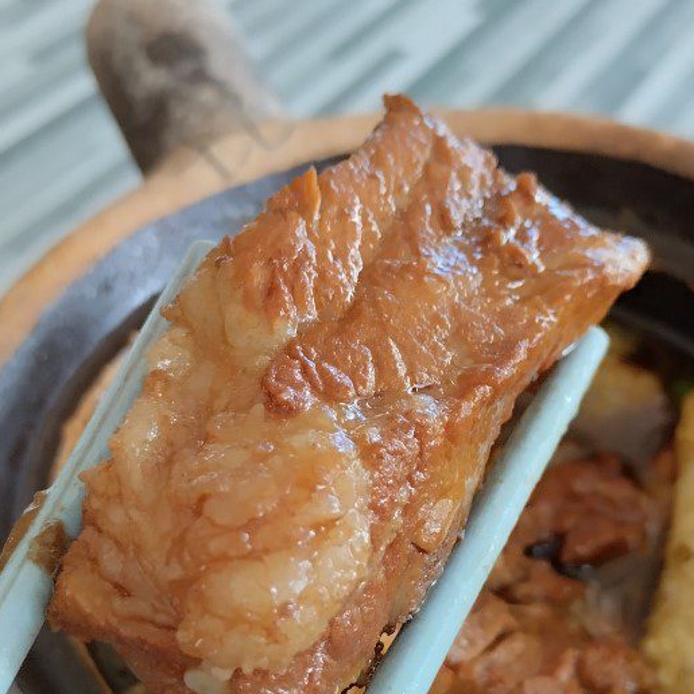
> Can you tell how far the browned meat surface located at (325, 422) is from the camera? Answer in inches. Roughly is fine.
Somewhere near 7 in.
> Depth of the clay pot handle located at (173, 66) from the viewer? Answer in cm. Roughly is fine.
It's 28 cm away.
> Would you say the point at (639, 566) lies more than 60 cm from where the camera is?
no
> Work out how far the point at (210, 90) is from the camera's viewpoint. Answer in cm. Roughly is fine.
The depth is 28 cm.
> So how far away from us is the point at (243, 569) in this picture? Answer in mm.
Roughly 166 mm.
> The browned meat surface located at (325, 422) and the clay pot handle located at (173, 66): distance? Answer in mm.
roughly 136 mm
